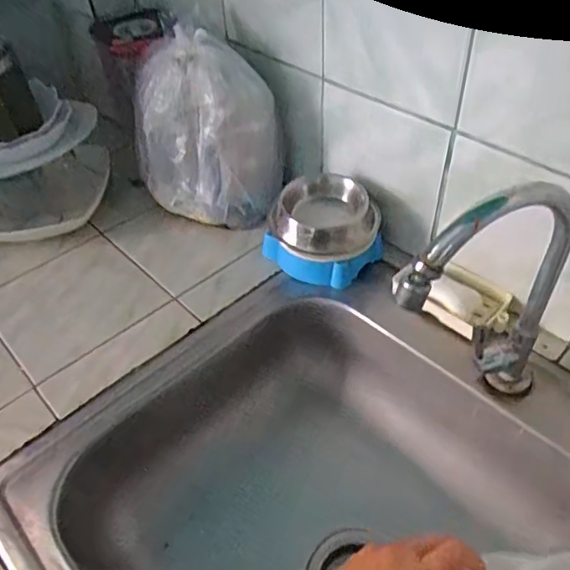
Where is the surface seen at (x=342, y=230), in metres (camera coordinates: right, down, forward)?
(0.074, -0.070, 0.688)

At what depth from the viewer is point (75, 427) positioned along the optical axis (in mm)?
587

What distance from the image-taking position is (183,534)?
626 mm

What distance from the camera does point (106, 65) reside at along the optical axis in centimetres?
92.1

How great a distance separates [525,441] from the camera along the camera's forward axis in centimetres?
57.0

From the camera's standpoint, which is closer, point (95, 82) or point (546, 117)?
point (546, 117)

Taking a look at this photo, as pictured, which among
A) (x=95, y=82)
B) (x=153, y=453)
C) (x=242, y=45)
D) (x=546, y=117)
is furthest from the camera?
(x=95, y=82)

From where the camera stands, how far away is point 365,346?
69.1 centimetres

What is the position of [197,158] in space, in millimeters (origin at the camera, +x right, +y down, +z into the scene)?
(-122, -176, 746)

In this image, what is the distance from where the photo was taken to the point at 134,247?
805 mm

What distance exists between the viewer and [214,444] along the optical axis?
2.152ft

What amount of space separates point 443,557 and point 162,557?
378 millimetres

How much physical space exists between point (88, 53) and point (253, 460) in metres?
0.723

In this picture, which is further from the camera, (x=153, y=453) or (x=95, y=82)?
(x=95, y=82)

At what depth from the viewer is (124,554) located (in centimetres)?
58.4

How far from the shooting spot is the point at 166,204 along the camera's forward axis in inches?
31.88

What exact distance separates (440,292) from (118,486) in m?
0.424

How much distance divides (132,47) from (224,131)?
0.780 ft

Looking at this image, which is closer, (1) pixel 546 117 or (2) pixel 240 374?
(1) pixel 546 117

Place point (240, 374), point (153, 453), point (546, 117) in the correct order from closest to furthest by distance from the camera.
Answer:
1. point (546, 117)
2. point (153, 453)
3. point (240, 374)

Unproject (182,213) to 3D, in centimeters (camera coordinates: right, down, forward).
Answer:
(-15.5, -10.8, 80.8)

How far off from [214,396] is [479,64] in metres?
0.470

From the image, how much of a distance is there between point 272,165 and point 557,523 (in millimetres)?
557
